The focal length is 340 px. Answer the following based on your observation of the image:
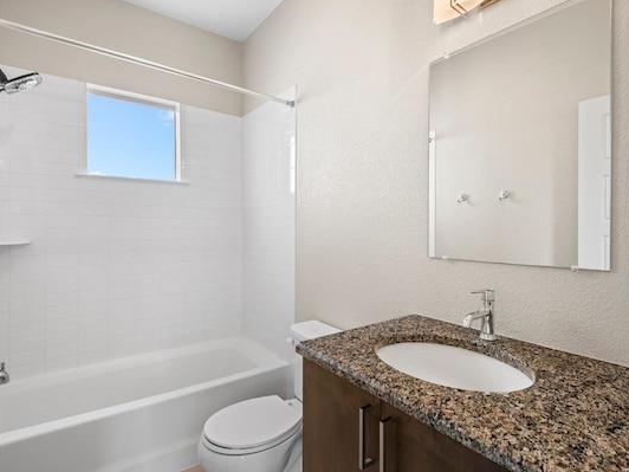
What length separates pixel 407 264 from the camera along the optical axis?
4.76 ft

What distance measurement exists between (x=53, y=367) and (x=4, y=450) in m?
0.86

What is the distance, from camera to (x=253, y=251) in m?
2.74

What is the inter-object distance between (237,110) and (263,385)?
2.17 meters

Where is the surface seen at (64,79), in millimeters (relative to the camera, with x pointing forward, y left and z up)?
(2202, 1612, 1011)

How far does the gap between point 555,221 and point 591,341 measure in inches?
13.7

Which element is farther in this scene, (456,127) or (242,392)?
(242,392)

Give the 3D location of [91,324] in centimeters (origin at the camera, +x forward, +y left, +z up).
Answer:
(231, 149, -59)

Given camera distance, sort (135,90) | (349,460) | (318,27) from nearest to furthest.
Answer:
(349,460) < (318,27) < (135,90)

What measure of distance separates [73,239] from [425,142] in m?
2.25

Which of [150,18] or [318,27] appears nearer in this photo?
[318,27]

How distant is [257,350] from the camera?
261 centimetres

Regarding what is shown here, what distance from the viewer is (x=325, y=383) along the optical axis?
0.95 m

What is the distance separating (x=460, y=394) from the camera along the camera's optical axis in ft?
2.34

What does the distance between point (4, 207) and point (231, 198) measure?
55.2 inches

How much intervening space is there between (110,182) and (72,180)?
0.21 meters

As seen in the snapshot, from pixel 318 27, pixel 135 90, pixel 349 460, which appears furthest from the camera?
pixel 135 90

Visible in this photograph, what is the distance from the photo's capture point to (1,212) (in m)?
2.02

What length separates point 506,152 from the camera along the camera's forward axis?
1.11m

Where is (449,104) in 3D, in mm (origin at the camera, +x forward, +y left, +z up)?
(1280, -526, 509)

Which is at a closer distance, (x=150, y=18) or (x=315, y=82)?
(x=315, y=82)

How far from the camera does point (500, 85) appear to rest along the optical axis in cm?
113

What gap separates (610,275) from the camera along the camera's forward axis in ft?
2.91
